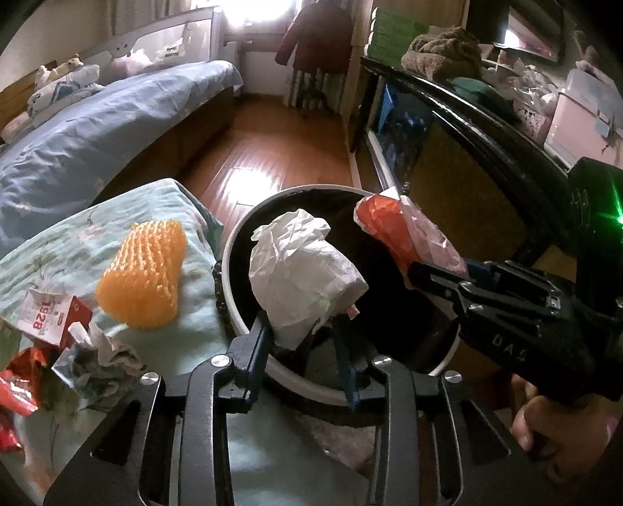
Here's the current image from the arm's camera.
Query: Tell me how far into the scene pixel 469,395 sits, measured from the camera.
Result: roughly 2.1 in
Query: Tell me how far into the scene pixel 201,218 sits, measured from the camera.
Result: roughly 10.6 in
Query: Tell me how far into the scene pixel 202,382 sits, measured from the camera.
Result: roughly 2.6 in
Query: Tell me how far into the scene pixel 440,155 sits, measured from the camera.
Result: roughly 14.1 in
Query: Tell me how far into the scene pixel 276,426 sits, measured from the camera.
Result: roughly 5.1 in
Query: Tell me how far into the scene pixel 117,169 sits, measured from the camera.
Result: roughly 21.4 in
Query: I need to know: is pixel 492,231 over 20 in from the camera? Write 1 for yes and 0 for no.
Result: 0
